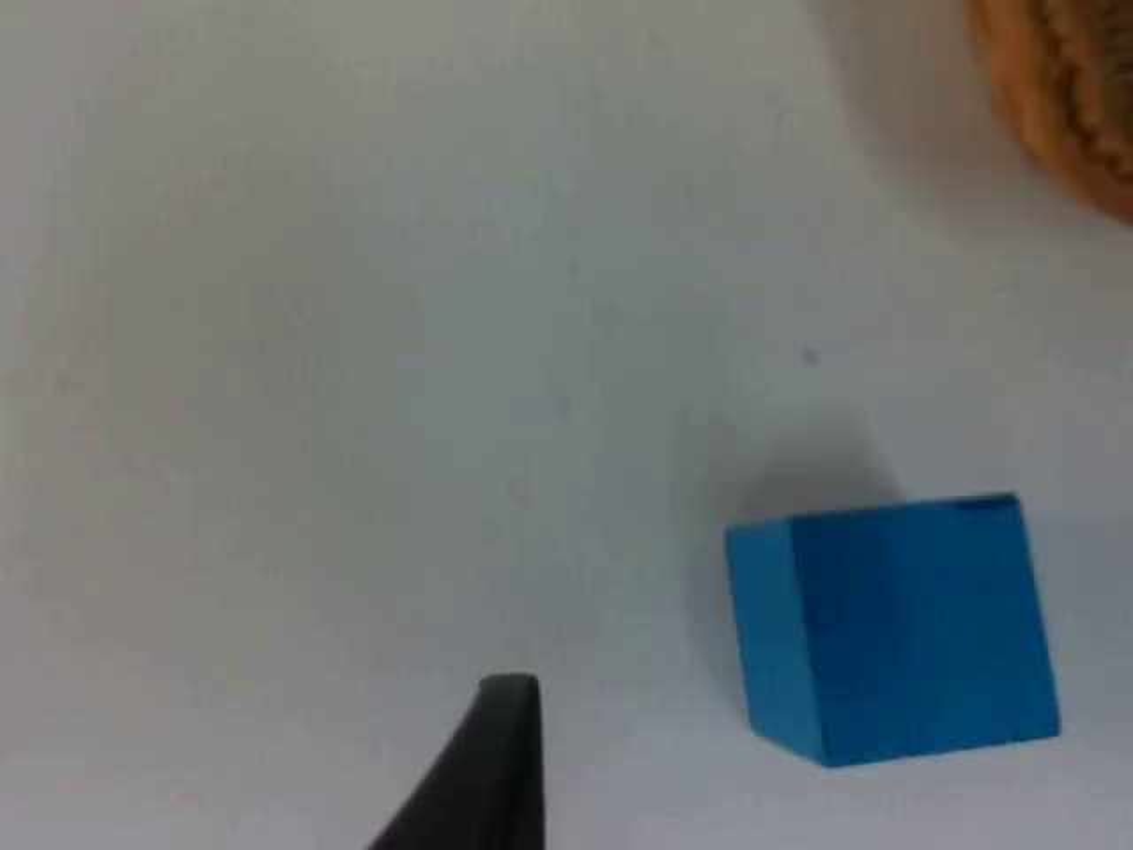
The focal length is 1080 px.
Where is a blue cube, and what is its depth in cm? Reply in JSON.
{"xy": [894, 627], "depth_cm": 20.6}
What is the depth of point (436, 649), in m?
0.242
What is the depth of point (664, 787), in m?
0.242
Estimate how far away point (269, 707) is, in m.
0.235
